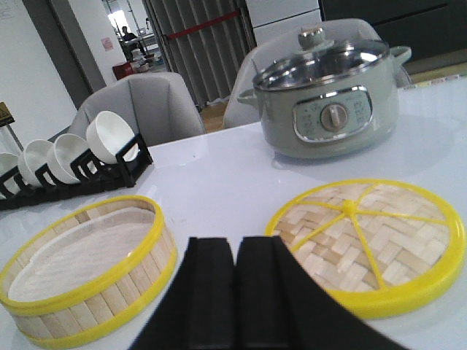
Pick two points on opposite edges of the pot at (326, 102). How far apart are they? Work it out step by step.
Real size: about 25.8 cm
Edge pixels: (253, 80), (398, 112)
Size in pixels = sqrt((398 - 253)^2 + (112 - 80)^2) = 148 px
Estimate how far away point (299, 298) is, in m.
0.081
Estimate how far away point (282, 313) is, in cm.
8.2
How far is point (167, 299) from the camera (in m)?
0.083
